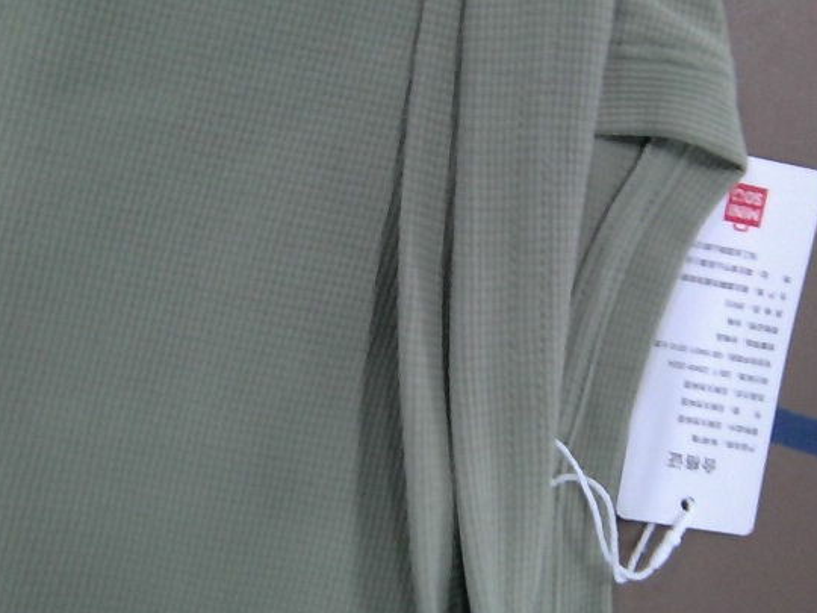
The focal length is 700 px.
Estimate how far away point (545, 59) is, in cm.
16.8
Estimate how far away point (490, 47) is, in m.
0.168
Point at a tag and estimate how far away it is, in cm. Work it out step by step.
Pixel: (704, 415)
Opposite edges: (687, 498), (759, 159)
Span in pixels = √((759 - 687)² + (498 - 159)²) = 347 px
Real span ≈ 9.3 cm
Depth = focal length · real span / span in pixels = 700 · 9.3 / 347 = 18.8 cm
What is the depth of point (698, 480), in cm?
19.0
